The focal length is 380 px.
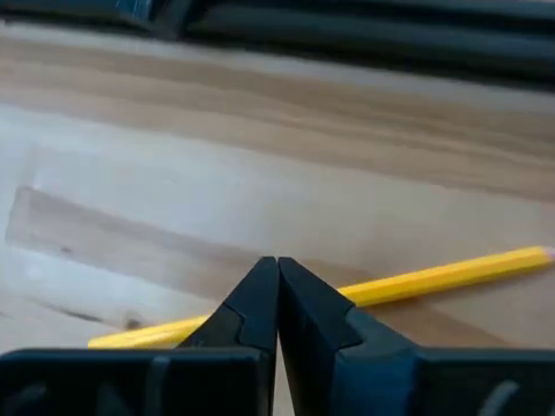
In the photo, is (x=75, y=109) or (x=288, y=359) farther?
(x=75, y=109)

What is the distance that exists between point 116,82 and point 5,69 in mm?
53

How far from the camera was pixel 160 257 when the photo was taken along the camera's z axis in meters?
0.138

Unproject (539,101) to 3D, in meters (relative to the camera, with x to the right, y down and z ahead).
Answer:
(0.088, -0.036, 0.133)

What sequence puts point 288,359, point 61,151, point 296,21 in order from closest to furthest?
point 288,359, point 296,21, point 61,151

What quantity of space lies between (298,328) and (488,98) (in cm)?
10.9

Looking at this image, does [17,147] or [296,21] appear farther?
[17,147]

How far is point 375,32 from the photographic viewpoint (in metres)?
0.122

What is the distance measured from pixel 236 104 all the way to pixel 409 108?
6.3cm

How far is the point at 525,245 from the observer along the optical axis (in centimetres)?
12.9

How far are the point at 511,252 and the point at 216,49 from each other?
12.8 centimetres

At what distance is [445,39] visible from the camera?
0.121 meters

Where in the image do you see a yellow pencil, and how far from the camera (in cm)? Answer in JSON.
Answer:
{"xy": [430, 275], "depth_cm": 12.8}

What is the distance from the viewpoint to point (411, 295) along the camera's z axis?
0.423 feet

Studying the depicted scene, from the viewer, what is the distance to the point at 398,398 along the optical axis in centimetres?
4.1

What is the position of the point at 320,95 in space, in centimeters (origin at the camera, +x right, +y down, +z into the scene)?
(1.6, -4.1, 14.0)

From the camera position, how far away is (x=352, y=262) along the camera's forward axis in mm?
132

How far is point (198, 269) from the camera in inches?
5.37
